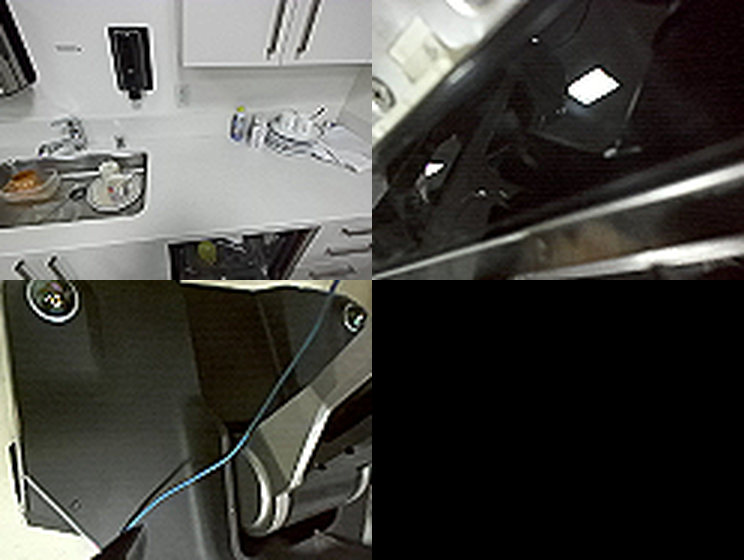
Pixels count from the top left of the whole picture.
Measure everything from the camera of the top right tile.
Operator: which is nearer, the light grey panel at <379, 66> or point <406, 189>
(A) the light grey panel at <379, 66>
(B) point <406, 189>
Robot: (A) the light grey panel at <379, 66>
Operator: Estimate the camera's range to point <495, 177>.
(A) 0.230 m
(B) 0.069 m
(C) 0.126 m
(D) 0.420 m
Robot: (C) 0.126 m
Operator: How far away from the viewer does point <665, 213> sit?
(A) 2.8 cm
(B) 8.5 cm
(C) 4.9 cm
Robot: (B) 8.5 cm
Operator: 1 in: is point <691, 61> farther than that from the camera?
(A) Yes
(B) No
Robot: (A) Yes
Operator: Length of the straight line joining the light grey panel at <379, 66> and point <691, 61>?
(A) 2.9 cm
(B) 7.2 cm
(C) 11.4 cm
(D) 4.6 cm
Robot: (C) 11.4 cm
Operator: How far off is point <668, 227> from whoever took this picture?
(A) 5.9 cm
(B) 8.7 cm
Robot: (B) 8.7 cm
